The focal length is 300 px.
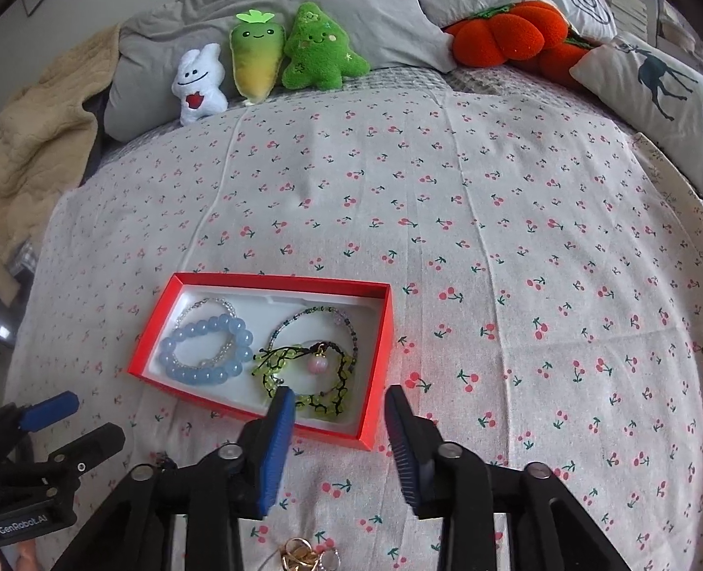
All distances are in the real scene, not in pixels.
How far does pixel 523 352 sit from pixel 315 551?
199 mm

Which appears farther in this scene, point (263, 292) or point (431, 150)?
point (431, 150)

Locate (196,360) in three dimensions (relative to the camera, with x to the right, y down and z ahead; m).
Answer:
(-0.112, 0.053, 0.195)

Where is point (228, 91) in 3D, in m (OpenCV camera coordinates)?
(-0.250, -0.416, 0.507)

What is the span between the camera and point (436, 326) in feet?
0.717

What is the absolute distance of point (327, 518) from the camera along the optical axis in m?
0.149

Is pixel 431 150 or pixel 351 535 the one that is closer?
pixel 351 535

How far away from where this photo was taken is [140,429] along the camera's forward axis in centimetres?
19.4

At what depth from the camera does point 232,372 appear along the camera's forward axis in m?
0.180

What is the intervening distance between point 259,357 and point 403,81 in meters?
0.555

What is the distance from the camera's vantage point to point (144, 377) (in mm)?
168

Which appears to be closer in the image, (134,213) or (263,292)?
(263,292)

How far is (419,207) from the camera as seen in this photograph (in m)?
0.292

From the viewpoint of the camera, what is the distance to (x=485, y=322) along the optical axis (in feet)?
0.701

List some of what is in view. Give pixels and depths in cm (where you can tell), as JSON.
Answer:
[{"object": "orange plush", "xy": [511, 32]}, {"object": "blue bead bracelet", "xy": [201, 376]}, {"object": "green bead bracelet", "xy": [322, 404]}, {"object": "beige blanket", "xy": [28, 153]}, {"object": "red box", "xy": [378, 365], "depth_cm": 15.9}]

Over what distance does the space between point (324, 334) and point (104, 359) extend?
0.821 feet

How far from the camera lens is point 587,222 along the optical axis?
0.253 metres

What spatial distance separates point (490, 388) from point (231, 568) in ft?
0.628
